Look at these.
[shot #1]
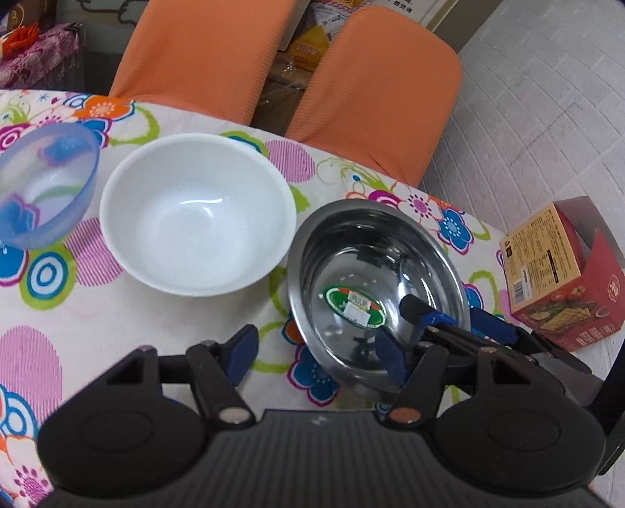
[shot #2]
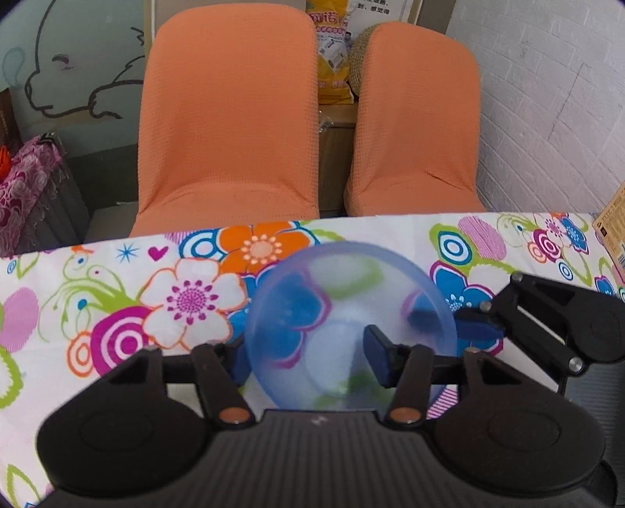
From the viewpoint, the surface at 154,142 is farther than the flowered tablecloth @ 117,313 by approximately 32 cm.
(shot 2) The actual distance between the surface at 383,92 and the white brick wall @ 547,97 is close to 48 cm.
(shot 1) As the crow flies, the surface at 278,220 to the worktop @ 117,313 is 11 cm.
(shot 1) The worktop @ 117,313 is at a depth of 14 cm.
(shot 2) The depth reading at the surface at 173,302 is 17 cm.
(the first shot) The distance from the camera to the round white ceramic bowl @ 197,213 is 19 cm.
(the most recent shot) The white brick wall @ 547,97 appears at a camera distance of 51 cm.
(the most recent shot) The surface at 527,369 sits 17 cm from the camera.
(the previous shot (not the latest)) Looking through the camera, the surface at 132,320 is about 14 cm away.
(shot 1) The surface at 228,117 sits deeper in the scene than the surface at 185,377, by 48 cm.
